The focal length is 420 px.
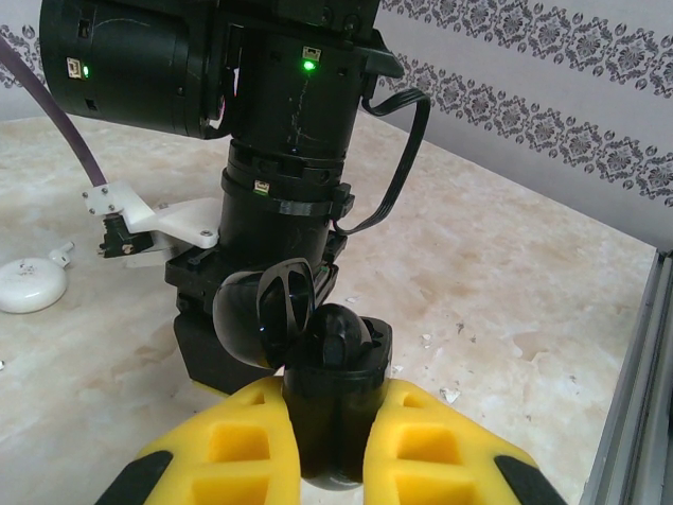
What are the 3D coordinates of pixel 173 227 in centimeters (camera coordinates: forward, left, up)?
(21.7, 8.6, 1.3)

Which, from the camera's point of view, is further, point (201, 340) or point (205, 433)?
point (201, 340)

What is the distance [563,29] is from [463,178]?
26.6 centimetres

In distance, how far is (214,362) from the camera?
0.21 metres

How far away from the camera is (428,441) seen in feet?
0.23

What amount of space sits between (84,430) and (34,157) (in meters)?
0.36

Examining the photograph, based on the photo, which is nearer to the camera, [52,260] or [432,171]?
[52,260]

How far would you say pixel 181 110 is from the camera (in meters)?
0.17

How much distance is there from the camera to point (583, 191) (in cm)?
68.9

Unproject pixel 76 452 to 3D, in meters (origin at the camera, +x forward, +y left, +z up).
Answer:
(0.230, 0.147, -0.113)

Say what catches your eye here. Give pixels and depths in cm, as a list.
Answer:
- round white puck (27, 284): 29.2 cm
- black charging case (336, 412): 7.5 cm

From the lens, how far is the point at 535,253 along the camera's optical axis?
512 mm

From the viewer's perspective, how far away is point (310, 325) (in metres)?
0.09

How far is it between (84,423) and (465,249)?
0.40 metres

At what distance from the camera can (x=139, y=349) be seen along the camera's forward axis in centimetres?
29.2

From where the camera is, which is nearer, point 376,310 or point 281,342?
point 281,342

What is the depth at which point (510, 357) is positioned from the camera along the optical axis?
1.182 feet

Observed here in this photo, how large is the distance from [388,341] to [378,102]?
84.8 centimetres
